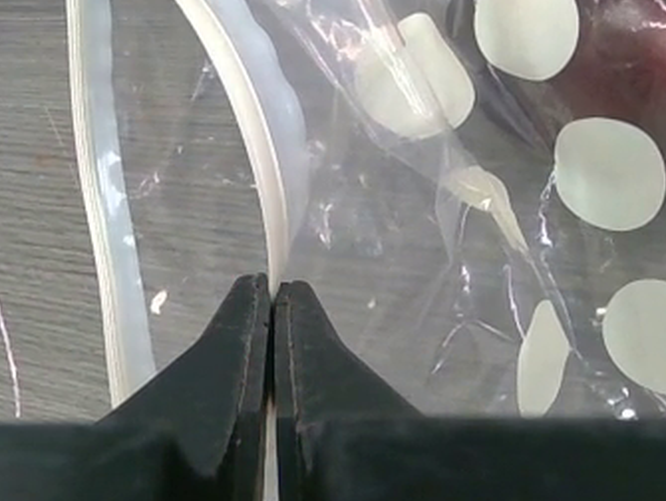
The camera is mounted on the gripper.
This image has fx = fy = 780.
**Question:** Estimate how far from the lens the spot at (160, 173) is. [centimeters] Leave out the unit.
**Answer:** 29.1

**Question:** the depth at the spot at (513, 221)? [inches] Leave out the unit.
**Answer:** 8.3

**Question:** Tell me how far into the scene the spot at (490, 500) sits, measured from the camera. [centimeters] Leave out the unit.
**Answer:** 3.3

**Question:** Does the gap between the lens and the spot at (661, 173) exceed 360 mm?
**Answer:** No.

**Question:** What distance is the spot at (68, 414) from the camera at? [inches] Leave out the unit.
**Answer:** 11.3

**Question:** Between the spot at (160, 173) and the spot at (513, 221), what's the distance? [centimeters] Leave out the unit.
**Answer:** 14.0

